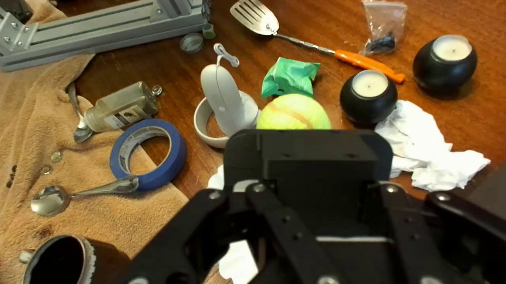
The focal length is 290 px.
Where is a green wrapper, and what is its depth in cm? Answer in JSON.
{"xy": [290, 76], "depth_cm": 39.7}
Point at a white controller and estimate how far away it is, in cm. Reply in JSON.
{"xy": [227, 106], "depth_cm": 34.7}
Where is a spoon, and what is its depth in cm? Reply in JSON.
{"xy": [50, 201], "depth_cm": 42.3}
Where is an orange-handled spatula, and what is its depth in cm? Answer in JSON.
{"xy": [367, 63], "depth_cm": 40.9}
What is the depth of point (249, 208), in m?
0.117
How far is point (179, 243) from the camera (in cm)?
9.0
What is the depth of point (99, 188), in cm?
40.2
